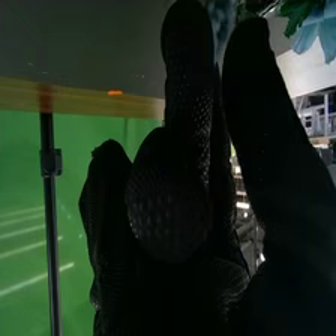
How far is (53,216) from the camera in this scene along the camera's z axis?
323 mm

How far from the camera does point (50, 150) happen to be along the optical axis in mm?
320

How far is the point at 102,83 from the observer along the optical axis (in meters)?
0.237
